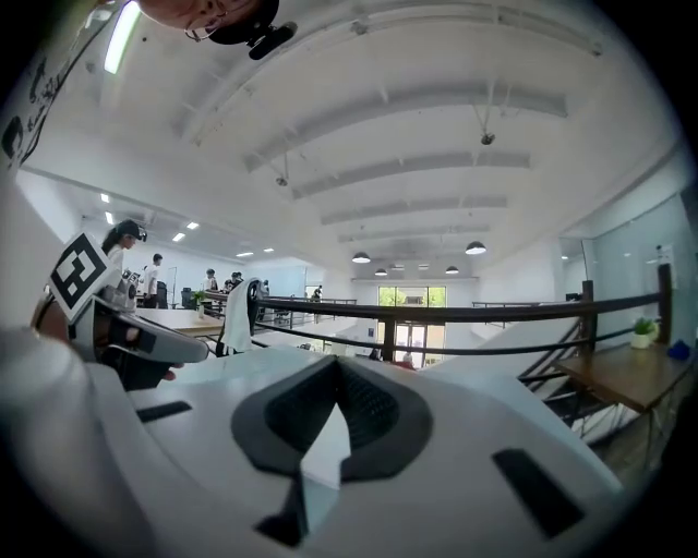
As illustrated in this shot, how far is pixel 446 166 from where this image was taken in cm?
278.6

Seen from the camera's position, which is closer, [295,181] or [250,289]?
[250,289]

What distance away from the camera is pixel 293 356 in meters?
0.83

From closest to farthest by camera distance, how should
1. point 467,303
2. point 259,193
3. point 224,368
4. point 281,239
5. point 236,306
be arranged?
point 224,368 < point 236,306 < point 259,193 < point 281,239 < point 467,303

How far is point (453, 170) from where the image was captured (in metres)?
2.99

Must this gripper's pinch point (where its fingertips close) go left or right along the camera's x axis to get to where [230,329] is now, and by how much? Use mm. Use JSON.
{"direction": "left", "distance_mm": 798}

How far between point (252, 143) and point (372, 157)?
8.133ft

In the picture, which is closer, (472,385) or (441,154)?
(472,385)

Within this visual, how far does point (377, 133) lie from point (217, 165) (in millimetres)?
3299

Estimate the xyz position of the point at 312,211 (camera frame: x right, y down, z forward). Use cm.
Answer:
(-103.3, -224.7, 530.4)

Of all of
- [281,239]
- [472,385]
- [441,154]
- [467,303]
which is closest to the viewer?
[472,385]

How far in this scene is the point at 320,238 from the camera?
581.1cm

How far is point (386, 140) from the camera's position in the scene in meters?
2.56

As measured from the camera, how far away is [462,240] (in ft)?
17.90

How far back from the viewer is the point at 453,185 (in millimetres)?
3477

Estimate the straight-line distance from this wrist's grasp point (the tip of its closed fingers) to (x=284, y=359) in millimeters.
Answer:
821

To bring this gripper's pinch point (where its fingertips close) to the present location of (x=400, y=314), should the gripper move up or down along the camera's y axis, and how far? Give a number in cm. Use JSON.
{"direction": "down", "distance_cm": 14.9}

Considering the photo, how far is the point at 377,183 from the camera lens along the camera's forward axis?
3.87 metres

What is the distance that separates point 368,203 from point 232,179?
3.70 m

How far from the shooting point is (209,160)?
2.41m

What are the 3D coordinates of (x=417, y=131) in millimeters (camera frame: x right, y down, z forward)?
(1358, -2691, 2260)

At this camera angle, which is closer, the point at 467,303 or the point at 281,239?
the point at 281,239

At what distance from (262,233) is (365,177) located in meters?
2.85

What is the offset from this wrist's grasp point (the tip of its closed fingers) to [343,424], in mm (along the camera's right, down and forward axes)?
(7, 313, 224)

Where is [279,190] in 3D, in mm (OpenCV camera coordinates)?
(-1694, -2364, 3951)

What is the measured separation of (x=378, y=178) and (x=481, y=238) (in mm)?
4797

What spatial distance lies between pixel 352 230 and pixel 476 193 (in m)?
4.28
